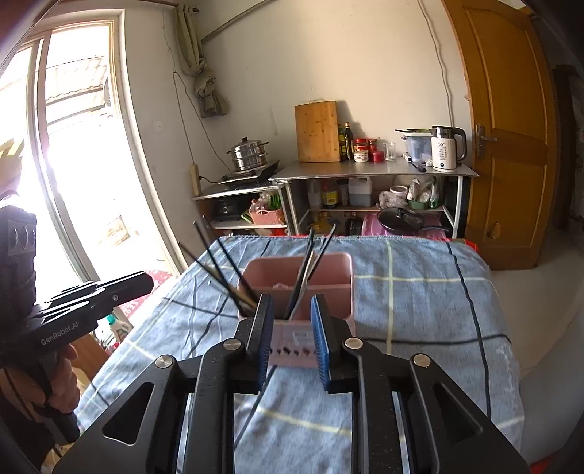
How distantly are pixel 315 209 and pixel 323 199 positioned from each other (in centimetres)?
8.9

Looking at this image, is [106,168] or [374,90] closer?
[374,90]

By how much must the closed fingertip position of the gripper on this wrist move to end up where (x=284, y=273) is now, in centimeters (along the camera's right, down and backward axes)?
(-1.0, 0.6, -20.4)

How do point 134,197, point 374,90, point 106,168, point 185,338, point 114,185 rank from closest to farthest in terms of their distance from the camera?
point 185,338 < point 374,90 < point 134,197 < point 106,168 < point 114,185

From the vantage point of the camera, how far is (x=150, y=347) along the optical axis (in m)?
0.37

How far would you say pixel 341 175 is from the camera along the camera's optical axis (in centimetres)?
115.2

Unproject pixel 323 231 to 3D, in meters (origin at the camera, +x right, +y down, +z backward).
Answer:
(0.247, -0.097, -1.650)

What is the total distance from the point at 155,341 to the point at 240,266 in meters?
0.30

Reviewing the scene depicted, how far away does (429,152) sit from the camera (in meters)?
1.08

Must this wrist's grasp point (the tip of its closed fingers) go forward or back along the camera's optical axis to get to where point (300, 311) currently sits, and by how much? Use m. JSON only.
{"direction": "forward", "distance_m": 0.162}

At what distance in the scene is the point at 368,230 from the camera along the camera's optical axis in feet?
4.53

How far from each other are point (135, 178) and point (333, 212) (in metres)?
1.47

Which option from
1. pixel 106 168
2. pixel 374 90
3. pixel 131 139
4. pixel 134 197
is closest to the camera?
pixel 131 139

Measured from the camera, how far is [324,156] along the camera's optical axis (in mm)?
1488

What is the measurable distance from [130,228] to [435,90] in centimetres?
456.3

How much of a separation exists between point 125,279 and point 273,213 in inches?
50.58

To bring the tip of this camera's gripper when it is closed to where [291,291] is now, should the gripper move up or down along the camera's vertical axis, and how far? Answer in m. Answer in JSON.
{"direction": "down", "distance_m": 0.025}

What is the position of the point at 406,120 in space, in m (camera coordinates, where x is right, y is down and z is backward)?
(0.789, -0.846, -1.208)

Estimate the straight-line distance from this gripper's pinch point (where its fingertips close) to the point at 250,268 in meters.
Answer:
0.21

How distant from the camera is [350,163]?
133.9 cm

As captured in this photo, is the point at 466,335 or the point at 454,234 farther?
the point at 454,234

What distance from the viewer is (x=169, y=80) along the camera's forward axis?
1.12m

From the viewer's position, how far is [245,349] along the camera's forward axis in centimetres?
7.7

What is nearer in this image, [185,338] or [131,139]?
[185,338]

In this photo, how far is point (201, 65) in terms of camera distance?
4.004ft

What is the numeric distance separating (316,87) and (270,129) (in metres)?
0.49

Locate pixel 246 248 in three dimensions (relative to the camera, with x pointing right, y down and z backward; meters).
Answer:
(-0.129, 0.011, -0.657)
